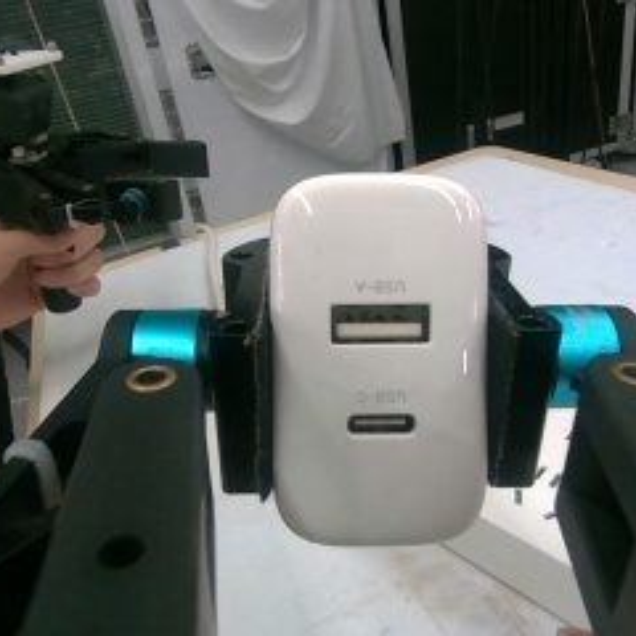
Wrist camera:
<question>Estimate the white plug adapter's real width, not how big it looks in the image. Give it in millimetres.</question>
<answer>32 millimeters.</answer>
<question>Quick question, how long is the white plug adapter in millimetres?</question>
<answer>58 millimeters.</answer>
